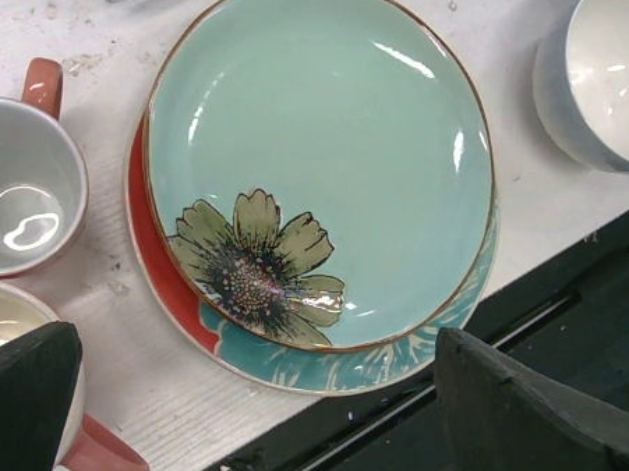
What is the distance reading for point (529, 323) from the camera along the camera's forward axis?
39.9 centimetres

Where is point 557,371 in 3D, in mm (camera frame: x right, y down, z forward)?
(157, 88, 396)

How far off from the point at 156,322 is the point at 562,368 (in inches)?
10.29

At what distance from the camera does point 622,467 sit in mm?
69

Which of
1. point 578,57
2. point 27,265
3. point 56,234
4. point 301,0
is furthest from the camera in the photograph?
point 578,57

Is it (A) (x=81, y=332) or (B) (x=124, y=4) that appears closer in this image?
(A) (x=81, y=332)

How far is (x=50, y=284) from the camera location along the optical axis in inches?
11.94

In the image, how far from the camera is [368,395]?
1.168 feet

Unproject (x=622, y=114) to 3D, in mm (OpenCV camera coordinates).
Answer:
(200, -78, 408)

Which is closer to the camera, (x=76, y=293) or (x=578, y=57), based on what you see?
(x=76, y=293)

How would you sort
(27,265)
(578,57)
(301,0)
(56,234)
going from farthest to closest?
(578,57) > (301,0) > (56,234) > (27,265)

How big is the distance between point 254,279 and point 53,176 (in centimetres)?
11.1

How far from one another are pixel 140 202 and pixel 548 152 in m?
0.273

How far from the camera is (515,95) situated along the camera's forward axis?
41.3 centimetres

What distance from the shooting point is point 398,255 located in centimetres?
34.5

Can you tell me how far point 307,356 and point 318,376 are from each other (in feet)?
0.043

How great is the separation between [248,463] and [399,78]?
23.4 centimetres

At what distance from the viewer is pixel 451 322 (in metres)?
0.347

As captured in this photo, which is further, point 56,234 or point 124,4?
point 124,4

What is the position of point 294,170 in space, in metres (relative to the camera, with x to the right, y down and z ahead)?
(-0.011, -0.035, 0.334)

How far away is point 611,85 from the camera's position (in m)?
0.411

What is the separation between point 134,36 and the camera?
13.21 inches

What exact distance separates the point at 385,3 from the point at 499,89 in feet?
0.367
